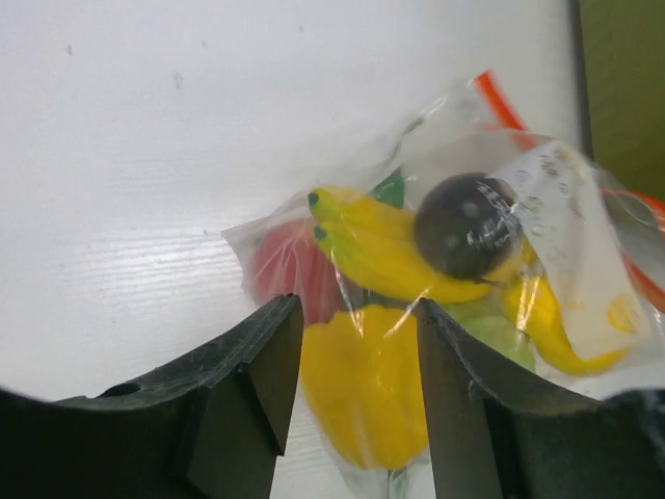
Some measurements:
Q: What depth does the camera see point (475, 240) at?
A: Around 0.251 m
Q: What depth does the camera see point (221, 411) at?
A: Around 0.082 m
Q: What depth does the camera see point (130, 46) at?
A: Around 0.338 m
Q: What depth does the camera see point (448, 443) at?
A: Around 0.087 m
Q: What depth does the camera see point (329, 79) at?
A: Around 0.360 m
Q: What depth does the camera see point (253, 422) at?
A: Around 0.102 m
